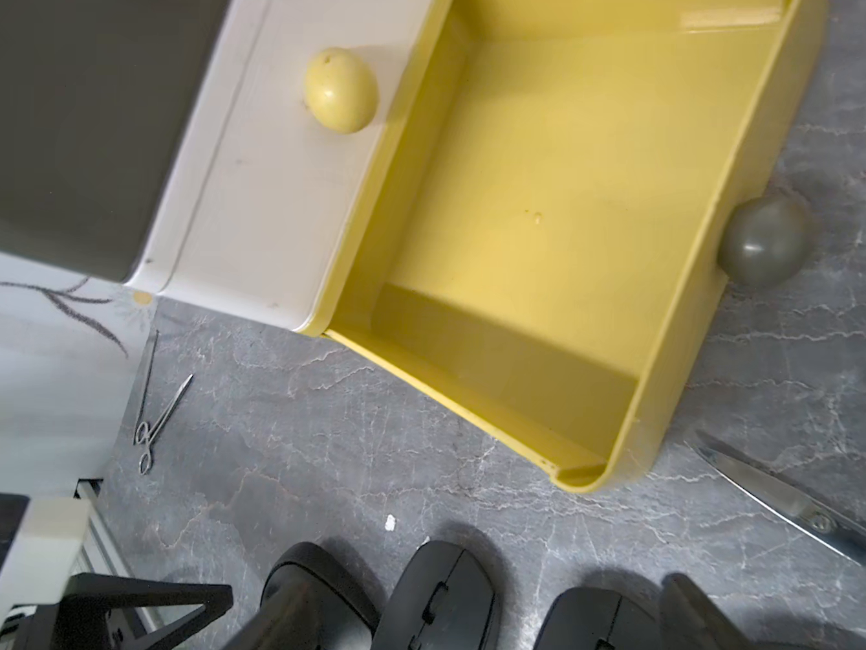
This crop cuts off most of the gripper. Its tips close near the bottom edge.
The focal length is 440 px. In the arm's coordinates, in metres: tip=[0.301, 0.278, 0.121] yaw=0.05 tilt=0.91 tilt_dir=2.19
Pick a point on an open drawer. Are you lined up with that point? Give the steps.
Open drawer: pixel (553, 182)
Spot straight below the gripper: (632, 551)
Gap right in the image ≈ -0.024 m
Gap up in the image ≈ 0.169 m
Image right, in the arm's axes = (cos(yaw), sin(yaw)) = (cos(0.05), sin(0.05)) = (0.999, 0.050)
Image up, in the arm's axes = (-sin(yaw), cos(yaw)) = (-0.050, 0.999)
Move = gap right × image right + gap up × image up = -0.024 × (0.999, 0.050) + 0.169 × (-0.050, 0.999) = (-0.032, 0.168) m
New position = tip + move = (0.301, 0.278) + (-0.032, 0.168) = (0.269, 0.446) m
Length of the move = √((-0.032)² + 0.168²) = 0.171 m
Lined up (within 0.02 m)? 0.171 ≥ 0.02, so no
